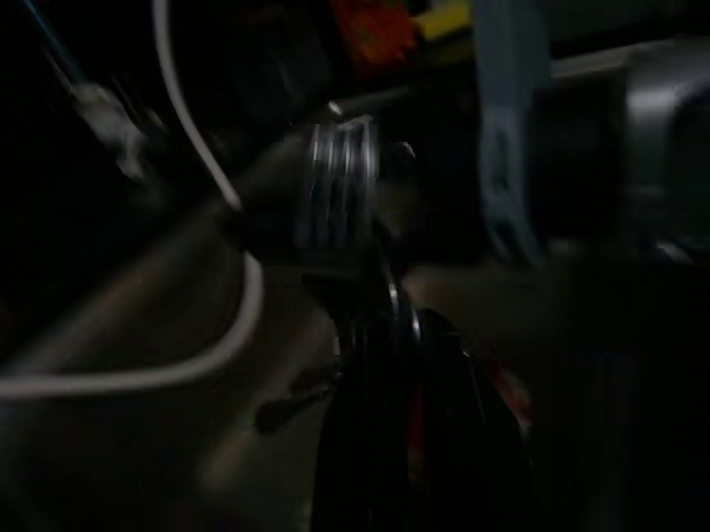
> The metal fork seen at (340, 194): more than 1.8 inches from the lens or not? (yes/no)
Yes
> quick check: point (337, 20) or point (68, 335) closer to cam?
Point (68, 335)
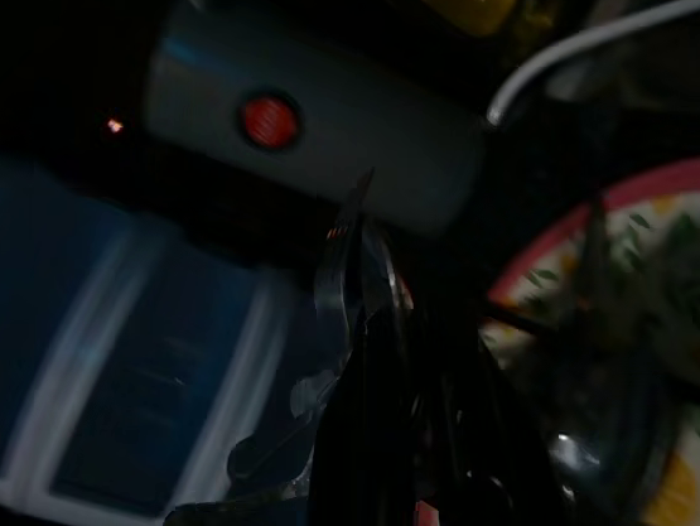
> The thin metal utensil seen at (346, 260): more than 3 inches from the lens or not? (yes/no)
Yes
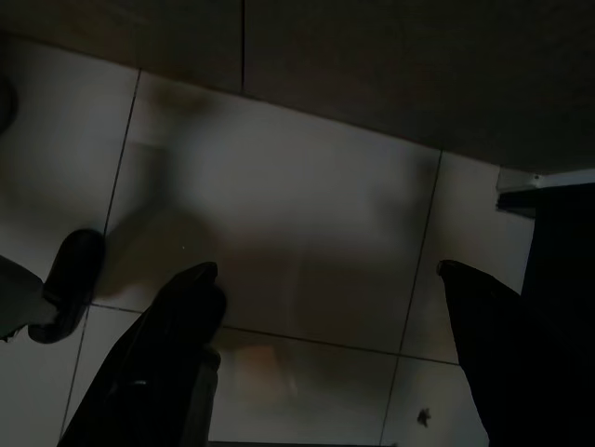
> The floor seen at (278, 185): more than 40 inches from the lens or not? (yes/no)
No
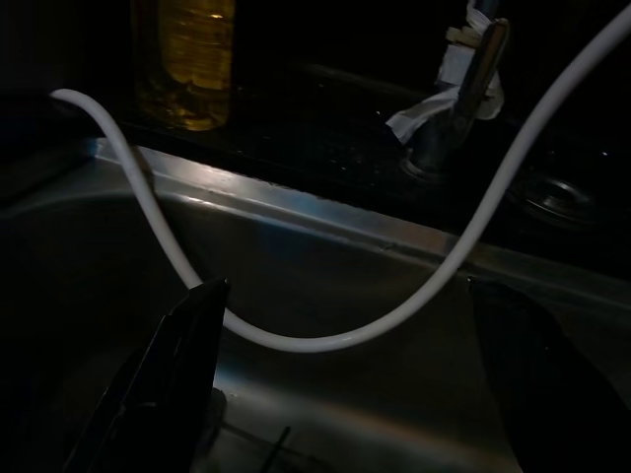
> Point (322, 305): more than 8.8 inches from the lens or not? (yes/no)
Yes
